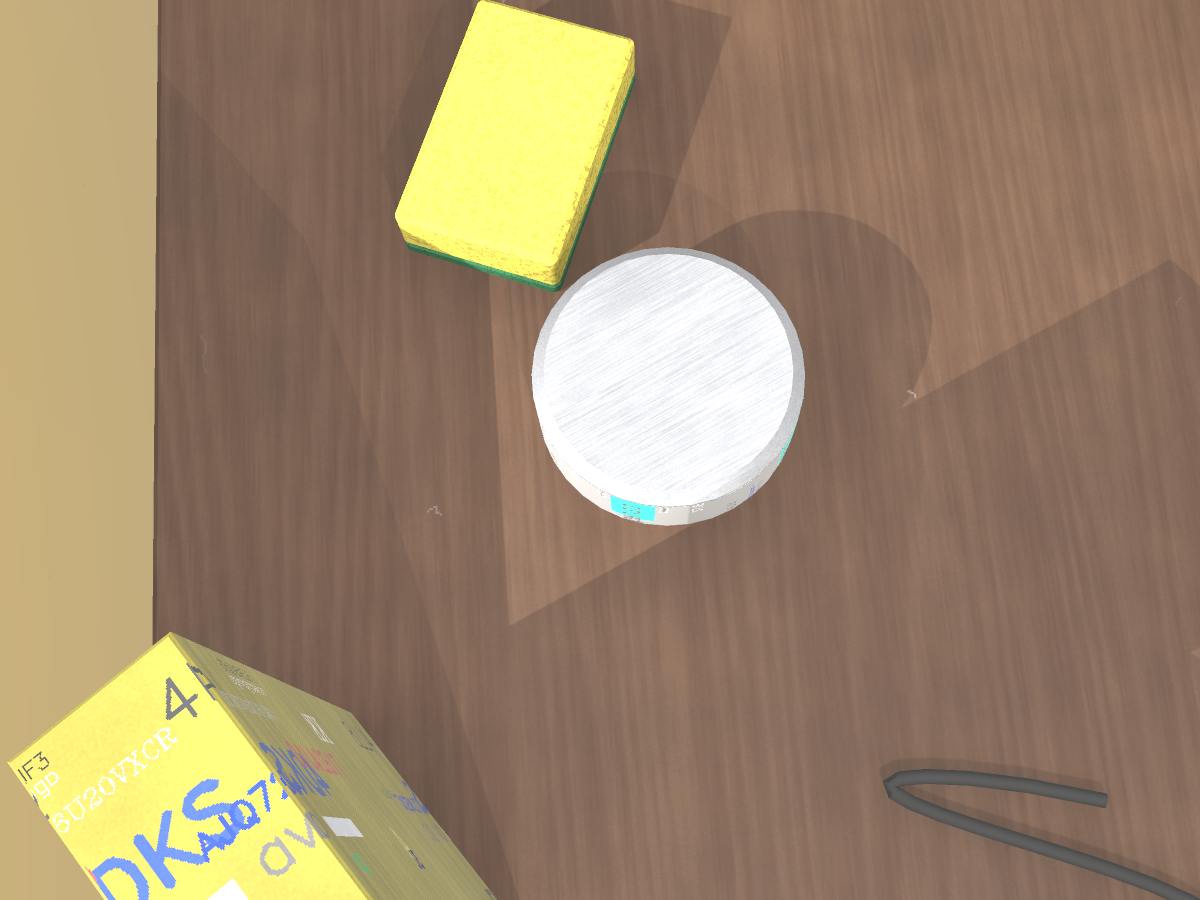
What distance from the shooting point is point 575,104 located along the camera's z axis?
0.479 m

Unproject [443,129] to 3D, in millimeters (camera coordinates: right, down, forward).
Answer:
(-52, -106, 478)

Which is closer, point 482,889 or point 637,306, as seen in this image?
point 482,889

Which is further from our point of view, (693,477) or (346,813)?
(693,477)

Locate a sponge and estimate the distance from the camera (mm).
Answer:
(517, 145), 476 mm

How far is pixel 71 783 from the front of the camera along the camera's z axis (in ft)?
0.900

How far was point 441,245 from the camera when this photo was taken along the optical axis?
0.480 metres

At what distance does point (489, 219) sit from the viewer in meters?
0.469

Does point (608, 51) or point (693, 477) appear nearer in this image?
point (693, 477)

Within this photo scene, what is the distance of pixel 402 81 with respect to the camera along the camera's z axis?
0.513 m

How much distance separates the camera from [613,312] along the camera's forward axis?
450mm

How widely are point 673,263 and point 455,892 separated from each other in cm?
20.1

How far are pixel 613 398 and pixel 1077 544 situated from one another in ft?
0.514

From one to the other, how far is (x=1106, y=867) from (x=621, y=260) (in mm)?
236

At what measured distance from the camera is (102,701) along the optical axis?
0.913 feet

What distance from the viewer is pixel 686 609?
18.09 inches

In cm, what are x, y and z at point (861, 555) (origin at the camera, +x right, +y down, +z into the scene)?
(8.4, 3.4, 46.2)

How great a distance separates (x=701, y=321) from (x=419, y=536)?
0.115 meters
